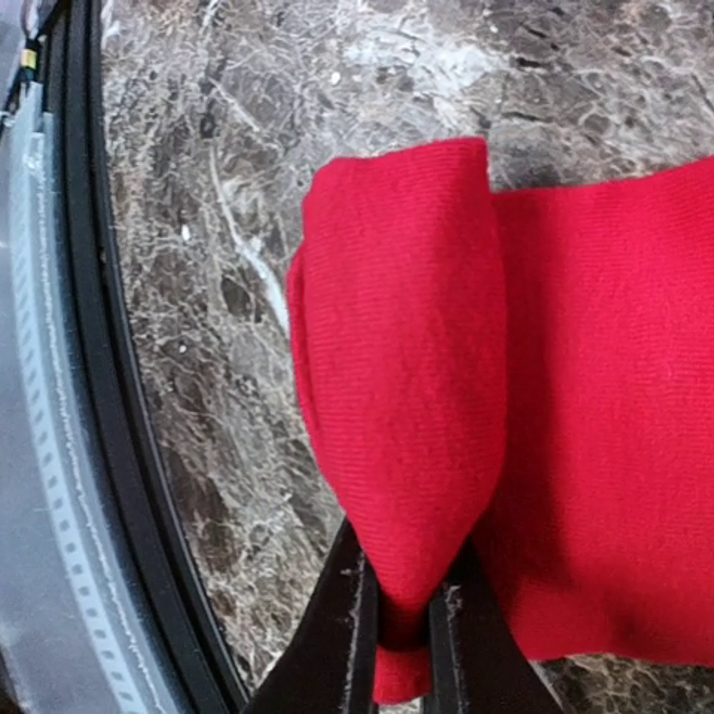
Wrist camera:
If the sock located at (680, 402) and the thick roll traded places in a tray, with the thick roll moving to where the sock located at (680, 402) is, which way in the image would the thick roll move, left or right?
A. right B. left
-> A
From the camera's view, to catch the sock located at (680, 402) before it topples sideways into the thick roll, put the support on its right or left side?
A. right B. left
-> B
